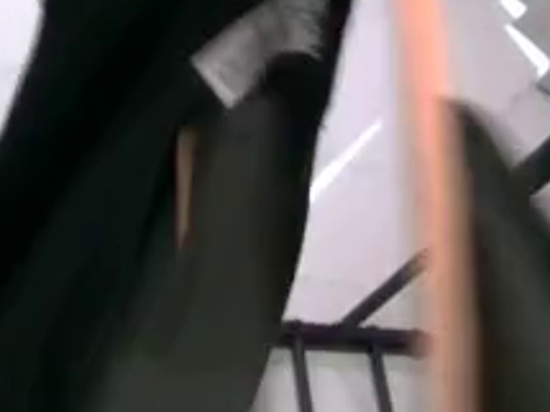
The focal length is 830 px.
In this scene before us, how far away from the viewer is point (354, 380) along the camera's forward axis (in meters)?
1.35

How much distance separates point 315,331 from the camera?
1331 millimetres

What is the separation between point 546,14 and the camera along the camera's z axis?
6.646ft

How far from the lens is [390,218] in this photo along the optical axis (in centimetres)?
157.1

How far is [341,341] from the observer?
4.447ft

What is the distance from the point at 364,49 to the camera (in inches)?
70.26
